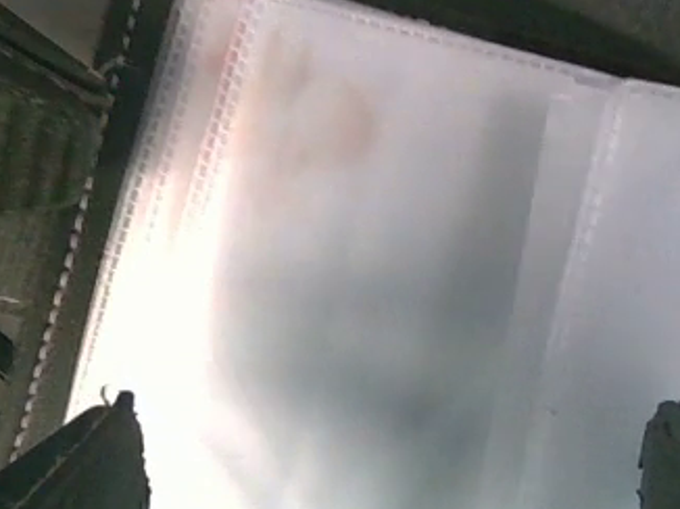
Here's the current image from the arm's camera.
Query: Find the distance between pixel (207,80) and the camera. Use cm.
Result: ~11.0 centimetres.
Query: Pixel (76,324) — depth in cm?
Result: ~11.4 centimetres.
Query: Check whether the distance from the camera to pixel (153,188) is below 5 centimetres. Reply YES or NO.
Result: NO.
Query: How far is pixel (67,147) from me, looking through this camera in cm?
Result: ~10.4 centimetres.
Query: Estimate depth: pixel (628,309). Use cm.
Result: ~10.8 centimetres.
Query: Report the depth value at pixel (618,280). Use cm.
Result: ~10.8 centimetres.
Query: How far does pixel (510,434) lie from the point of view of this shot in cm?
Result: ~11.5 centimetres.
